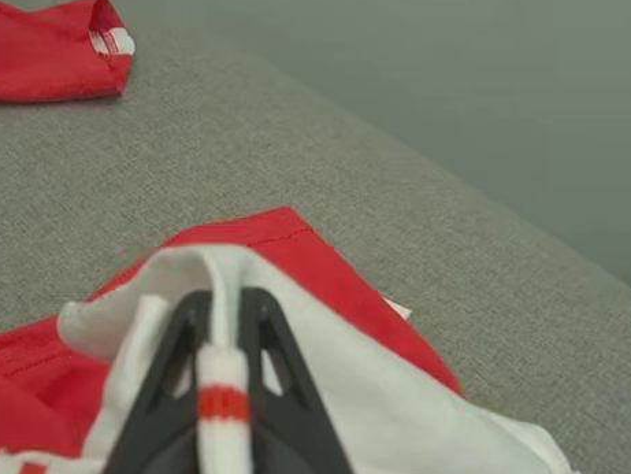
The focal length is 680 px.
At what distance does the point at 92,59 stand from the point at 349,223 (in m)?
0.161

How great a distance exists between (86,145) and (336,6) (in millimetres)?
427

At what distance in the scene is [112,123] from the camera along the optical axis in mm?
329

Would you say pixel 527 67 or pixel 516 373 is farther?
pixel 527 67

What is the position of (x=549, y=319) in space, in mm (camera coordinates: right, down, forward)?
(90, 33, 283)

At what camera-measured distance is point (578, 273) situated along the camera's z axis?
305 millimetres

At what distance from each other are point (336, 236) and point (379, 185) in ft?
0.145

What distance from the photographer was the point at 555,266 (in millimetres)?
304

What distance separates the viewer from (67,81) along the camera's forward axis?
33.4 centimetres

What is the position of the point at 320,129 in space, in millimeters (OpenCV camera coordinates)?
(2, -55, 355)

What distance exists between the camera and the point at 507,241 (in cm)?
30.9

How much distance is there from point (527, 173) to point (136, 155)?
0.416 meters

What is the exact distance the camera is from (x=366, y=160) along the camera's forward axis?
1.122ft

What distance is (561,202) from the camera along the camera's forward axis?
0.626 metres

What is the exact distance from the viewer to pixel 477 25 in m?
0.605

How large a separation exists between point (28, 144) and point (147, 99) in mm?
68

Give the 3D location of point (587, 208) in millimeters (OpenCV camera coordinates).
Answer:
(226, -23, 616)

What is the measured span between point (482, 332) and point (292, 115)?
0.154 metres

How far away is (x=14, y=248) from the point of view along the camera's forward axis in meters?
0.262
